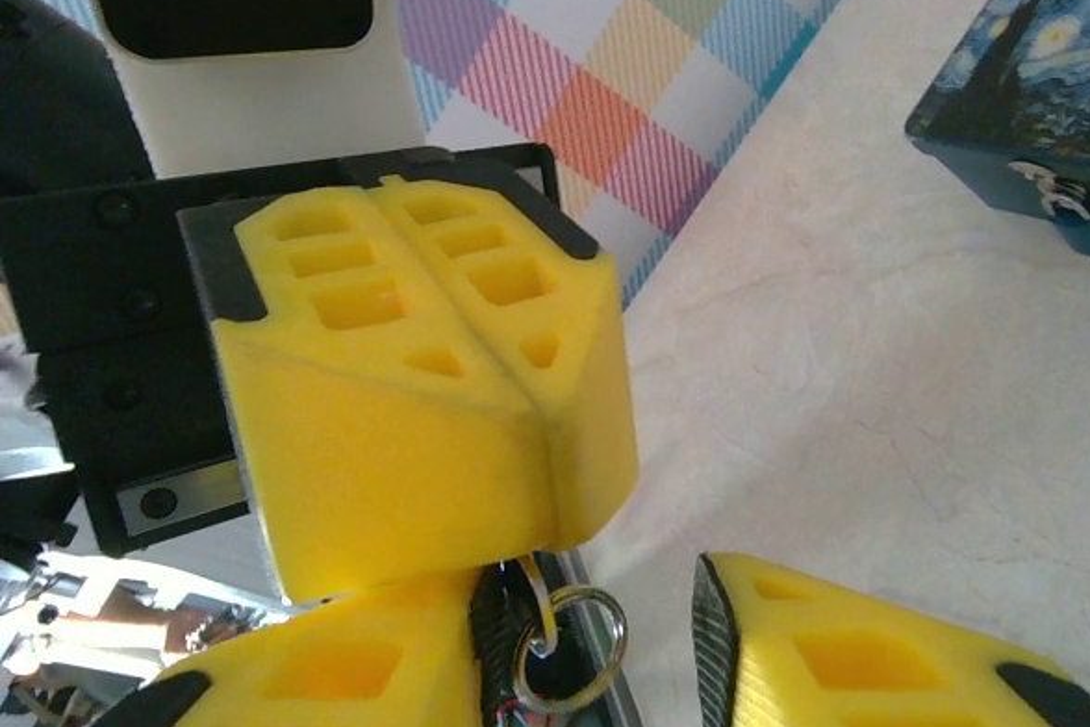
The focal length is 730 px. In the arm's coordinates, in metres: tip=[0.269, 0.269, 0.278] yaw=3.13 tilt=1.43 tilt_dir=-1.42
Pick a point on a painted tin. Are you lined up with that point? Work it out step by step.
Painted tin: at (1085, 54)
Where the gripper would land if lowered vertically: (596, 590)
Gap right in the picture ≈ 0.121 m
Gap up in the picture ≈ 0.269 m
Picture right, in the arm's axes = (cos(yaw), sin(yaw)) = (cos(3.13), sin(3.13)) = (-1.000, 0.012)
Picture up, in the arm's axes = (-sin(yaw), cos(yaw)) = (-0.012, -1.000)
Move = gap right × picture right + gap up × picture up = 0.121 × (-1.000, 0.012) + 0.269 × (-0.012, -1.000) = (-0.124, -0.268) m
Goal = tip + move = (0.269, 0.269) + (-0.124, -0.268) = (0.145, 0.001) m
Distance to move = √((-0.124)² + (-0.268)²) = 0.295 m
Lined up (within 0.02 m)? 0.295 ≥ 0.02, so no
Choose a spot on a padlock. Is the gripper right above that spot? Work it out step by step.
Padlock: at (1070, 210)
Where the gripper would land if lowered vertically: (596, 590)
Gap right in the picture ≈ 0.075 m
Gap up in the picture ≈ 0.244 m
Picture right, in the arm's axes = (cos(yaw), sin(yaw)) = (cos(3.13), sin(3.13)) = (-1.000, 0.012)
Picture up, in the arm's axes = (-sin(yaw), cos(yaw)) = (-0.012, -1.000)
Move = gap right × picture right + gap up × picture up = 0.075 × (-1.000, 0.012) + 0.244 × (-0.012, -1.000) = (-0.078, -0.243) m
Goal = tip + move = (0.269, 0.269) + (-0.078, -0.243) = (0.191, 0.026) m
Distance to move = √((-0.078)² + (-0.243)²) = 0.255 m
Lined up (within 0.02 m)? 0.255 ≥ 0.02, so no
